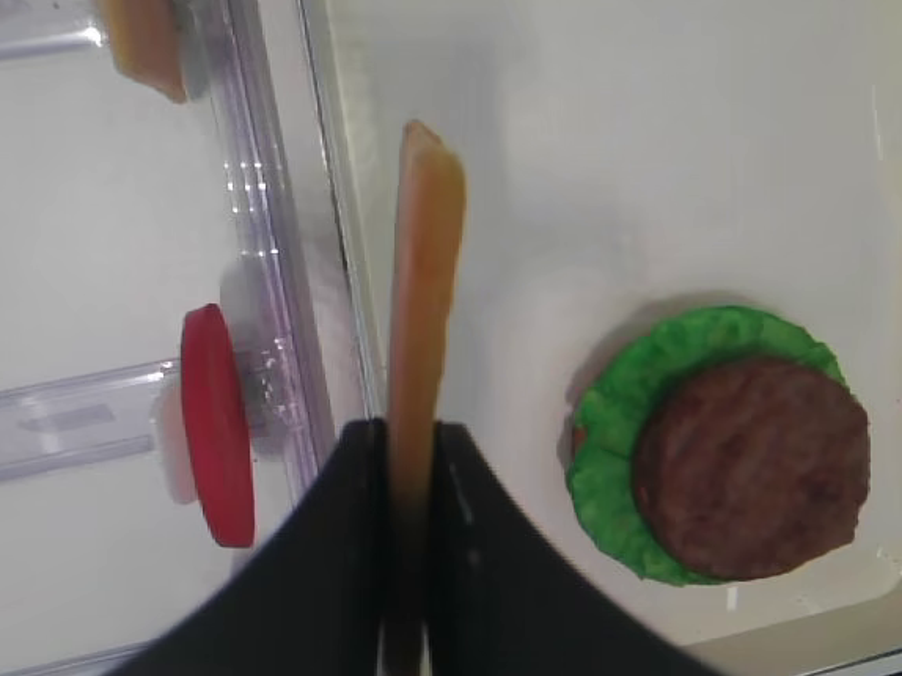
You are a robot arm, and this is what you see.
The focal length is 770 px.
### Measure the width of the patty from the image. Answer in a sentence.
The true width of the patty is 8.8 cm.

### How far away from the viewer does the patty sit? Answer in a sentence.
The patty appears at a camera distance of 29.0 cm.

